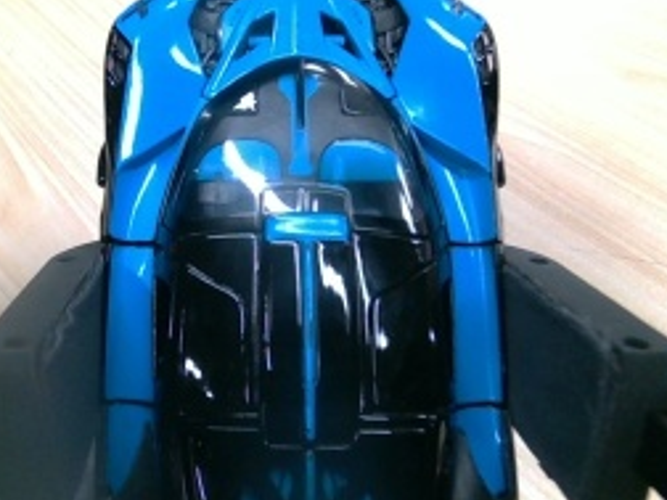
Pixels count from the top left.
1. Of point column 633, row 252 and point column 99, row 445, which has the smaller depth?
point column 99, row 445
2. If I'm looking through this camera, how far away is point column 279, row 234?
Point column 279, row 234 sits about 7.7cm away.
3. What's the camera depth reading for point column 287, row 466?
Depth: 7.5cm.
